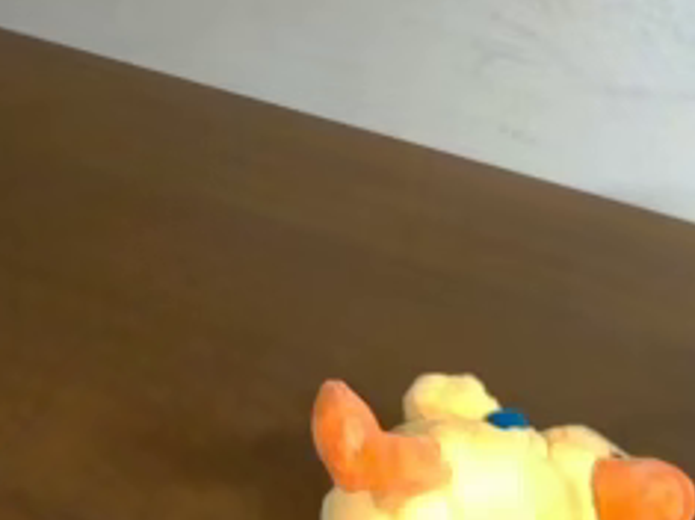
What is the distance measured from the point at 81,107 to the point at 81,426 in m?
0.295

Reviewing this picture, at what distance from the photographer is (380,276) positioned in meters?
0.485

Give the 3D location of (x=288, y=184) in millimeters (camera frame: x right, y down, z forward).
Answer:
(-35, -43, 554)

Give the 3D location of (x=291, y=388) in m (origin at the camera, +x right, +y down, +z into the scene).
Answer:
(-0.024, 0.053, 0.397)

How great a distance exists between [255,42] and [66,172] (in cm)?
17.8

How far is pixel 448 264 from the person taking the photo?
0.510 meters

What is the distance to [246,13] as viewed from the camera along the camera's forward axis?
2.070ft

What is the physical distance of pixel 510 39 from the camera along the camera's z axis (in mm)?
593

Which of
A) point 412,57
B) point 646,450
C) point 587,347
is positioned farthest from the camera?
point 412,57

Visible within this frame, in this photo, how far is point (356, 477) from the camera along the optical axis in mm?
278

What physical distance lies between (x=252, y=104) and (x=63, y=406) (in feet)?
1.074

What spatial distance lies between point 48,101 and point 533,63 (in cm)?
29.9

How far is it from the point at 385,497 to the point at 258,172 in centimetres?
31.5

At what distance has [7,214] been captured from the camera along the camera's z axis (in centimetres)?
47.1

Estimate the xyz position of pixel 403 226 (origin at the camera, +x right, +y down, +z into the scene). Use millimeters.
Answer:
(30, -19, 537)

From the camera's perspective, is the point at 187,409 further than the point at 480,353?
No

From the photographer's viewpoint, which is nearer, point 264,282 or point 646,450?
point 646,450

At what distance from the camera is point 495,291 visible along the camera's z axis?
49.5 centimetres

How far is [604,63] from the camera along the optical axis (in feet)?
1.919

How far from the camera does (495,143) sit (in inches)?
24.54

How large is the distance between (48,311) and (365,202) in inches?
8.15

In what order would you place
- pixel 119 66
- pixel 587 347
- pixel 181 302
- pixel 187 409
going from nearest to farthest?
pixel 187 409 < pixel 181 302 < pixel 587 347 < pixel 119 66

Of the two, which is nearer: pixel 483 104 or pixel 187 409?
pixel 187 409
